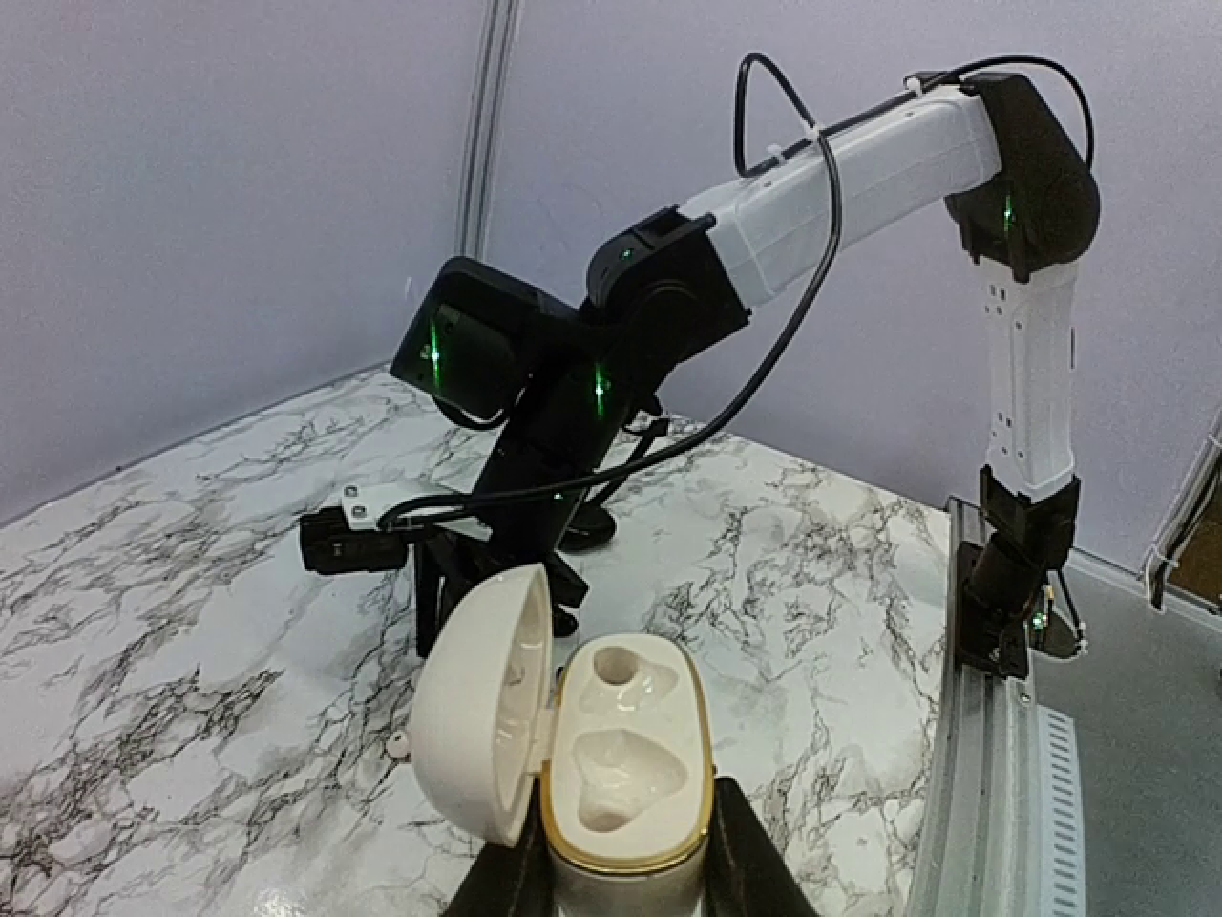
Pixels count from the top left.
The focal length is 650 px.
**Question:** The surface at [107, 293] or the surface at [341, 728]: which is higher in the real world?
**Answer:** The one that's higher is the surface at [107, 293].

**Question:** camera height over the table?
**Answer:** The lens's height over the table is 30.6 centimeters.

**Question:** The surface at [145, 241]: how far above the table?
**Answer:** The surface at [145, 241] is 19.9 centimeters above the table.

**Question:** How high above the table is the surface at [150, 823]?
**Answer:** Relative to the table, the height of the surface at [150, 823] is 0.0 centimeters.

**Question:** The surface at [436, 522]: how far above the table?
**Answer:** Measured up from the table, the surface at [436, 522] is at 11.9 centimeters.

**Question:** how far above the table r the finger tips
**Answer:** To bring its tips level with the table, the hand must descend 21.6 centimeters.

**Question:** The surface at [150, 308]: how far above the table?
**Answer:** The surface at [150, 308] is 13.3 centimeters above the table.

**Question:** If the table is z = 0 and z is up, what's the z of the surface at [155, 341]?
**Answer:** Relative to the table, the height of the surface at [155, 341] is 9.8 centimeters.

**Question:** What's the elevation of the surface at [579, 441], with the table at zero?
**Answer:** Relative to the table, the height of the surface at [579, 441] is 15.8 centimeters.

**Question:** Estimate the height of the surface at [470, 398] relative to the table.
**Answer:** The surface at [470, 398] is 17.8 centimeters above the table.

